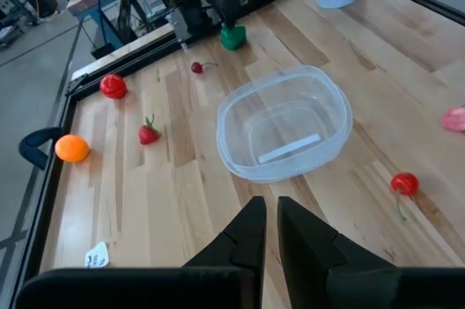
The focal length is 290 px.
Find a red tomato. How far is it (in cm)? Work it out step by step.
Pixel: (405, 181)
Opposite edges: (394, 177), (417, 189)
Size in the image = √((417 − 394)² + (189 − 177)²) = 26 px
Real size ≈ 2.5 cm
Distance from the camera = focal length × real size / size in the image = 290 × 2.5 / 26 = 27.9 cm
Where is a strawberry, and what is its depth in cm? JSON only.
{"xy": [150, 135], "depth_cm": 49.3}
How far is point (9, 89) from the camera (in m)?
3.464
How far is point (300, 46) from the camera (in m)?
0.524
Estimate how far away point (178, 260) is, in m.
0.346
